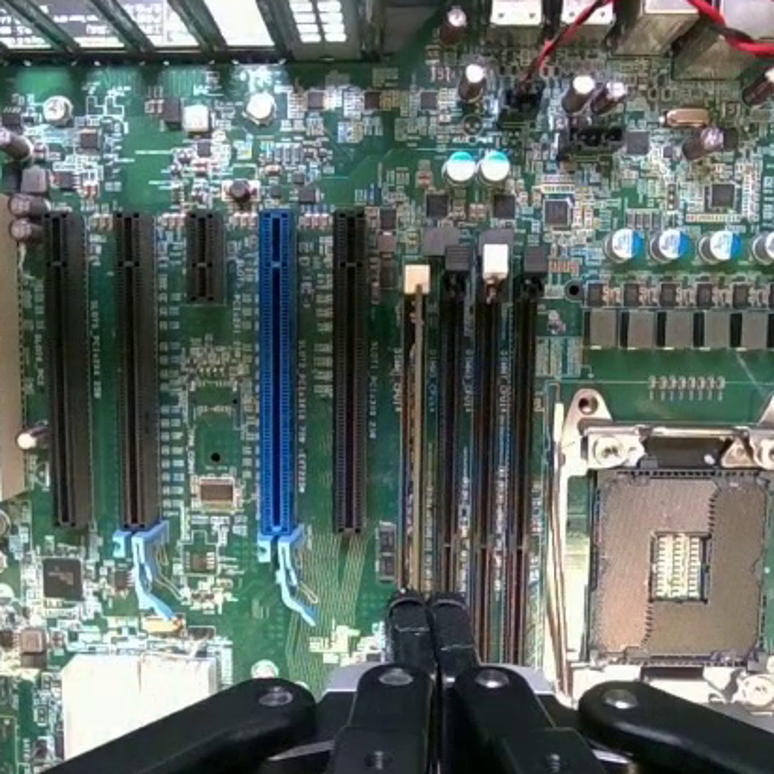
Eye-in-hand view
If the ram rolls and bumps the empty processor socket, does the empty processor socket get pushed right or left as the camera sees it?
right
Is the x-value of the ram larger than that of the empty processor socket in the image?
no
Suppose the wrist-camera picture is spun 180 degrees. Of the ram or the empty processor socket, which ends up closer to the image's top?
the empty processor socket
